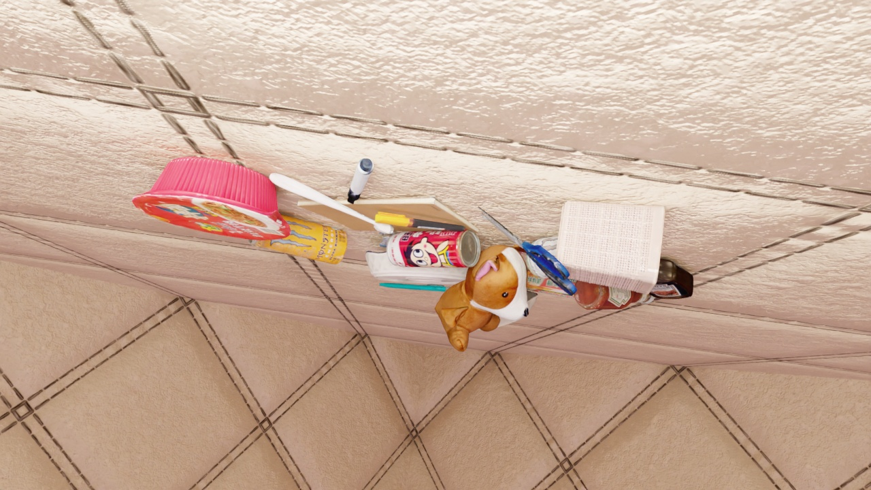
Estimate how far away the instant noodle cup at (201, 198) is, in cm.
79.3
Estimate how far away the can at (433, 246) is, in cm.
90.2
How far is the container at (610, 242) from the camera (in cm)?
72.6
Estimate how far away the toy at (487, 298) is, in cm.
94.3
